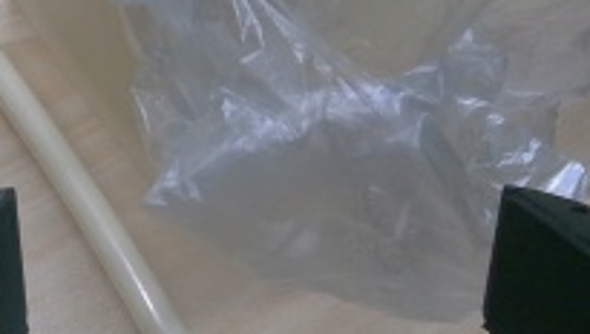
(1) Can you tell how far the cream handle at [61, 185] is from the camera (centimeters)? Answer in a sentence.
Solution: The estimated depth of the cream handle at [61, 185] from the camera is 17.7 centimetres.
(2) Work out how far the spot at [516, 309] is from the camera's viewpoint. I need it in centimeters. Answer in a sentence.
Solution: The spot at [516, 309] appears at a camera distance of 9.5 centimetres.
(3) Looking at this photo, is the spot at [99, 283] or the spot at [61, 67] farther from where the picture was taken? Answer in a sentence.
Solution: Ranking the spot at [99, 283] and the spot at [61, 67] by depth, the farther comes out as the spot at [61, 67].
